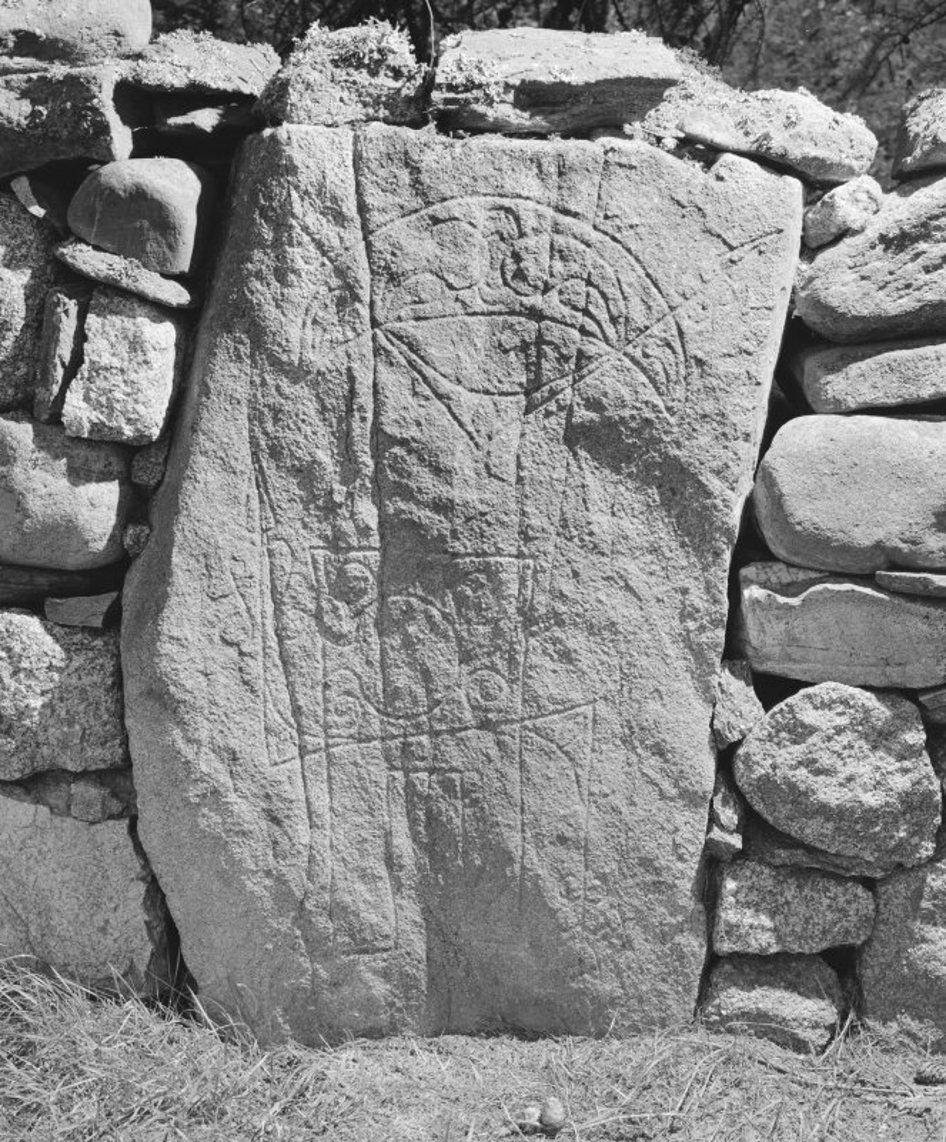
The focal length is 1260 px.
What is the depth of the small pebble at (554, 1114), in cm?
207.6
